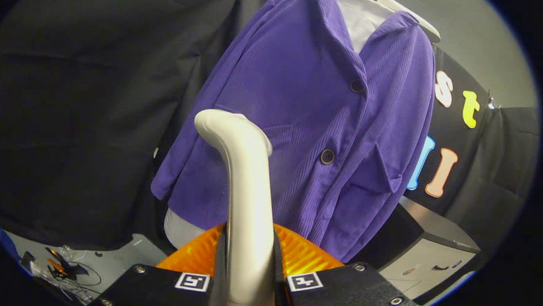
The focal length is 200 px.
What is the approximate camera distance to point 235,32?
2.469 feet

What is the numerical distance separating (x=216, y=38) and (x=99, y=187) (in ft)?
2.971

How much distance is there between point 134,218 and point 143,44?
2.691 ft

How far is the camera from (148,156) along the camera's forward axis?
2.264 ft

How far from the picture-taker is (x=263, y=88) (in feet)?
0.872

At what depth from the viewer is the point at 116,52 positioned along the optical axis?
41.7 centimetres

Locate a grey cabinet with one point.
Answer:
(430,259)

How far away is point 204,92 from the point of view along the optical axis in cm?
29.6

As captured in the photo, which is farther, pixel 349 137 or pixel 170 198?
pixel 170 198

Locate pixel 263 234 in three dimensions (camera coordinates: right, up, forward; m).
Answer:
(-0.004, -0.056, 0.110)

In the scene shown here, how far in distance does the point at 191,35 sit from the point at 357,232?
93.5 cm

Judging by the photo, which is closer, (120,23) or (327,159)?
(327,159)

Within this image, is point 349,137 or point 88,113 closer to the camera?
point 349,137

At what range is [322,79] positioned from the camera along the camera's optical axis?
25.3 cm

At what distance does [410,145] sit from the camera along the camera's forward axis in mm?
261

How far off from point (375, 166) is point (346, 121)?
0.081 metres

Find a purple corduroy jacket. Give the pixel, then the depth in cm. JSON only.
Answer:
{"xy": [304, 114], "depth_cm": 26.6}

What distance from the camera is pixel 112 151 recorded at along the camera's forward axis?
551mm

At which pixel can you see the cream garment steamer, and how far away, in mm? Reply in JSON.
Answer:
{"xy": [243, 187], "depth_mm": 127}

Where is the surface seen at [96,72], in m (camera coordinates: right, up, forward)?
(-0.548, 0.285, 0.389)
